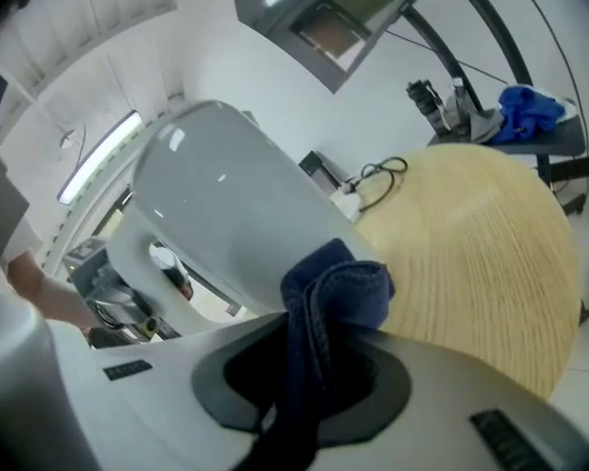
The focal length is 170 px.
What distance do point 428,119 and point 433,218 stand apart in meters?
0.495

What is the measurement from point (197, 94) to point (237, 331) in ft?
8.895

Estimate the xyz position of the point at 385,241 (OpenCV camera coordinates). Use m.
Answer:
(0.126, 0.009, 0.214)

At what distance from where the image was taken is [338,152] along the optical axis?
4.000 ft

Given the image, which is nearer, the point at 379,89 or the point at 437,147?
the point at 437,147

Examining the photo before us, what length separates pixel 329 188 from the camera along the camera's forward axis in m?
1.554

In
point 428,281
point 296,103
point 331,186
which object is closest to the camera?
point 428,281

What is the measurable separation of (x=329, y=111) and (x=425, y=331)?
1.293m

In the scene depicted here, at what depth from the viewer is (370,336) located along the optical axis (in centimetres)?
7.1

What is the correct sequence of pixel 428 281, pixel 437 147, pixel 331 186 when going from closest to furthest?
pixel 428 281 < pixel 437 147 < pixel 331 186

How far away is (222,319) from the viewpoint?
2288mm

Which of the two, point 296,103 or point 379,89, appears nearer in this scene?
point 379,89

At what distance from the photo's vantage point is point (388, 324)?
0.445 feet

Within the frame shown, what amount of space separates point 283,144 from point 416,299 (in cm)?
171.4

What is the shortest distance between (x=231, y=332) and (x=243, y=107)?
193.4cm

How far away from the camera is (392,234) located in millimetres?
210

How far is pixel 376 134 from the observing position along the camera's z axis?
912mm

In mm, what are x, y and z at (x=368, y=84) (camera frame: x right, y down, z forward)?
(404, -848, 687)

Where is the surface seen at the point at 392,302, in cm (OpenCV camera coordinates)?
(10.0, 7.0, 14.8)

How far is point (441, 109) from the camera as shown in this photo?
31.6cm

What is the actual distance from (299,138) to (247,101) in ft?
2.144

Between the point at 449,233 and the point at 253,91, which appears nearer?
the point at 449,233

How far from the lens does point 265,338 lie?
0.074 metres
